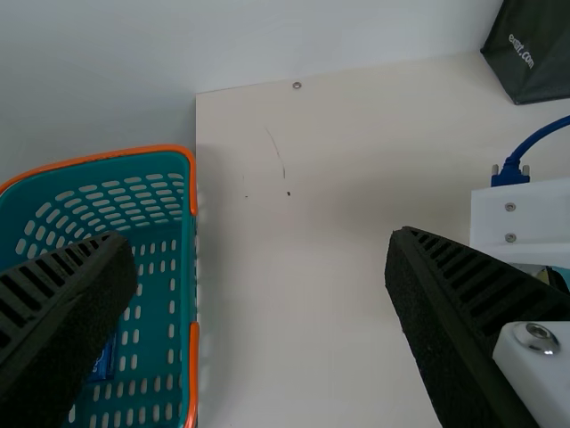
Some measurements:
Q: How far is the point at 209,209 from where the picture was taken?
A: 47 centimeters or so.
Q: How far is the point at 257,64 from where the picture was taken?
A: 55 centimeters or so.
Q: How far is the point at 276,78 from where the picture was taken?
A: 57 centimeters or so.
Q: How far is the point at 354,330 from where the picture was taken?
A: 38 centimeters or so.
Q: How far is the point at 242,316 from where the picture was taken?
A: 40 centimeters or so.
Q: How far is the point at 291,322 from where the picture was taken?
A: 39 centimeters or so.
